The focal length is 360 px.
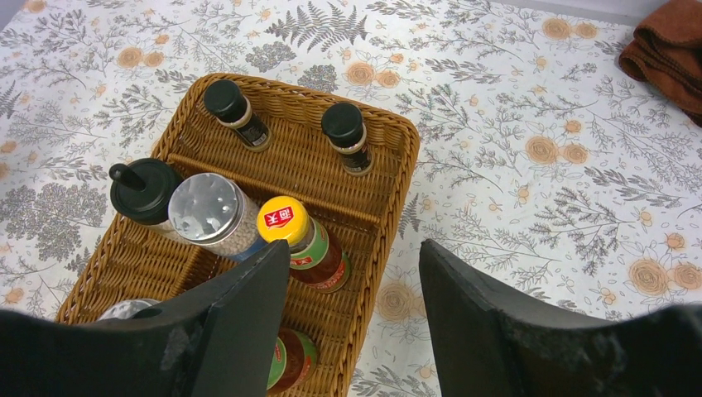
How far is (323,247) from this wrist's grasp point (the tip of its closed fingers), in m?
0.13

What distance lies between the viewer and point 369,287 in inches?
13.68

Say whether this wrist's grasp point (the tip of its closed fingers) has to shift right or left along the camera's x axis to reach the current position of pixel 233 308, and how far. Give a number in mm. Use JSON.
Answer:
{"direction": "left", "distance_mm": 28}

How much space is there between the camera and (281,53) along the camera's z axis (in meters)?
0.53

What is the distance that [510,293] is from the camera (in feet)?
0.29

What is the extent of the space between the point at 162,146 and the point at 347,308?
0.28 m

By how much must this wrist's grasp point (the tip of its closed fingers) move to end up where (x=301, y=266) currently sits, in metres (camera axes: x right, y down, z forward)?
(-0.040, 0.031, 0.127)

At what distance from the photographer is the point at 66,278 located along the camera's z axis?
0.43m

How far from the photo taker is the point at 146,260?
16.65 inches

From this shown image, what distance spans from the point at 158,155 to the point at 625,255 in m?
0.54

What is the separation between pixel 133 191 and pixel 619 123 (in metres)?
0.57

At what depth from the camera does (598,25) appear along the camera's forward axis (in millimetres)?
509

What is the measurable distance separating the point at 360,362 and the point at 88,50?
2.023 feet

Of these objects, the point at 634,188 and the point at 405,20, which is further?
the point at 405,20

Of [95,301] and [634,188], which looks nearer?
[95,301]

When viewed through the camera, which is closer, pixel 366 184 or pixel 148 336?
pixel 148 336

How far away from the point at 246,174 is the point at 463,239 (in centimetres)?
27.9

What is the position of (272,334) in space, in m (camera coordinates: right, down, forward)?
(-0.028, 0.044, 0.120)

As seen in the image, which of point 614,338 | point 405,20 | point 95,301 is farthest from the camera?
point 405,20

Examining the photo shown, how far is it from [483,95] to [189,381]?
498mm

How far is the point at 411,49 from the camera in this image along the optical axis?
516 millimetres

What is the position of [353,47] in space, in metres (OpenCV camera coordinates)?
(-0.002, -0.228, 0.524)

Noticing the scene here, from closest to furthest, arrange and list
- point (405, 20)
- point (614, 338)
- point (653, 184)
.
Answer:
point (614, 338) < point (653, 184) < point (405, 20)

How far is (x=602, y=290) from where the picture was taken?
15.27 inches

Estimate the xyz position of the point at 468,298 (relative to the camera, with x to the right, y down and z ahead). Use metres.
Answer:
(0.027, 0.023, 0.085)

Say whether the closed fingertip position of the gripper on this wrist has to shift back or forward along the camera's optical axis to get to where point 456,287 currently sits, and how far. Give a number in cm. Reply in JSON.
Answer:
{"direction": "back", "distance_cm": 5.6}

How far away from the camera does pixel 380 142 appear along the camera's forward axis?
1.462 feet
